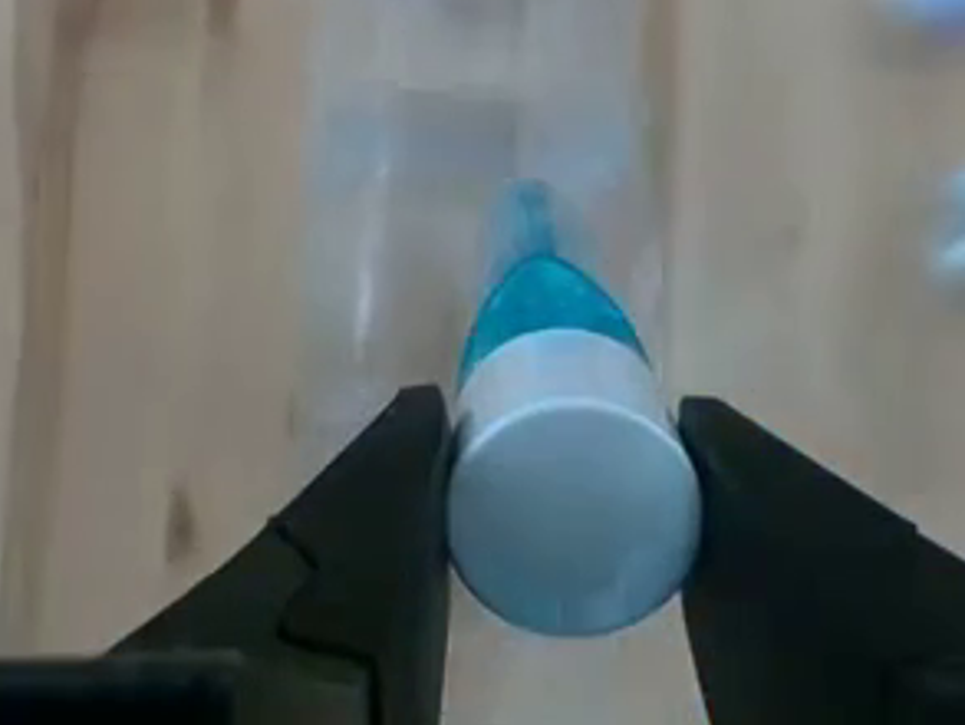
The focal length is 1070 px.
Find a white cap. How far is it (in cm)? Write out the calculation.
Position in the image: (558, 443)
Edge pixels: (574, 331), (574, 634)
Apparent span = 634 − 331 = 303 px
Actual span ≈ 2.8 cm
Distance = focal length × actual span ÷ apparent span = 1070 × 2.8 ÷ 303 = 9.9 cm
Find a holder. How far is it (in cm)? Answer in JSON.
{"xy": [469, 80], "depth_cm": 30.5}
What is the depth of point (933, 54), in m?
0.307
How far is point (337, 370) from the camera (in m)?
0.293
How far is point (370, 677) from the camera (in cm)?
6.1
